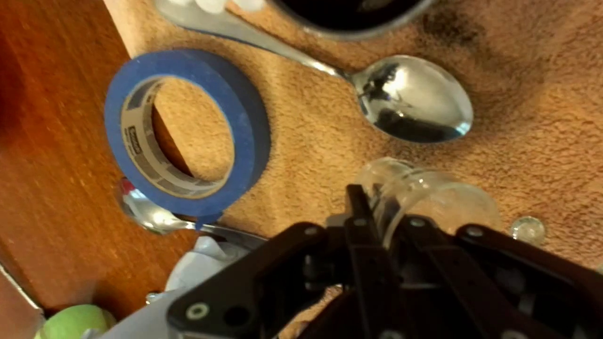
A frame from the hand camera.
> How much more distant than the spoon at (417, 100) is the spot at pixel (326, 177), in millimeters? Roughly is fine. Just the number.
43
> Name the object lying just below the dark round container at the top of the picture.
It is a shiny metal spoon.
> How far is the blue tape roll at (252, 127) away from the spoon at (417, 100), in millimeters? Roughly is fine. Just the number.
93
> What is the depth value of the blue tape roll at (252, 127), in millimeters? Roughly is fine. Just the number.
202
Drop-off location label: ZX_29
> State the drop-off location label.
ZX_29
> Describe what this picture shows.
A black gripper reaches over a clear glass-like object on a tan towel, with metal spoons and a roll of tape nearby on a wooden surface.
